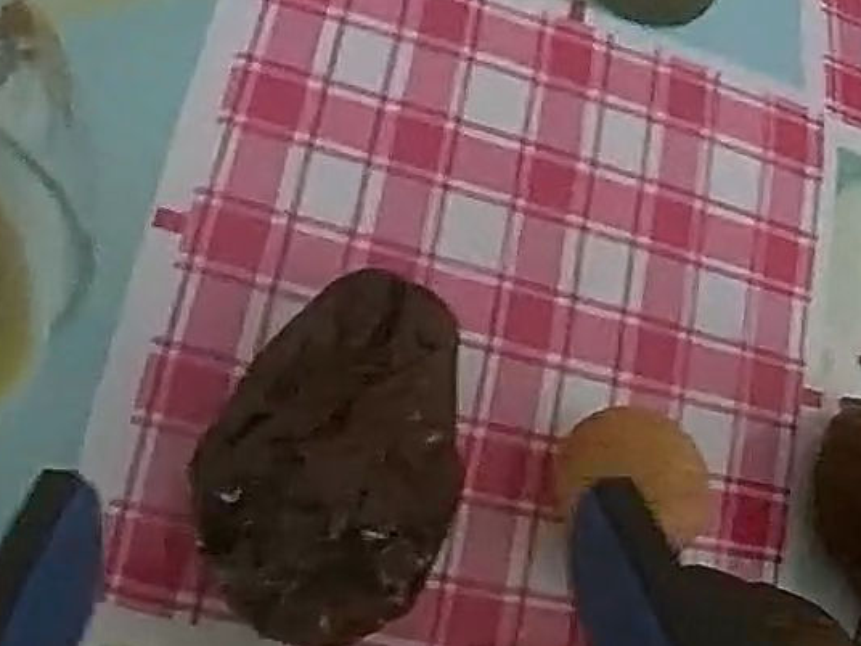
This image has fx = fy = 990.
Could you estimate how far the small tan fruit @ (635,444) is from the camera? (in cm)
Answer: 14.6 cm
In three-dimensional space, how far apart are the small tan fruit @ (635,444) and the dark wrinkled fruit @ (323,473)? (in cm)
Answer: 5.3 cm
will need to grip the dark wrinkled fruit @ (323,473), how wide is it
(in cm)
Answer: 3.5 cm
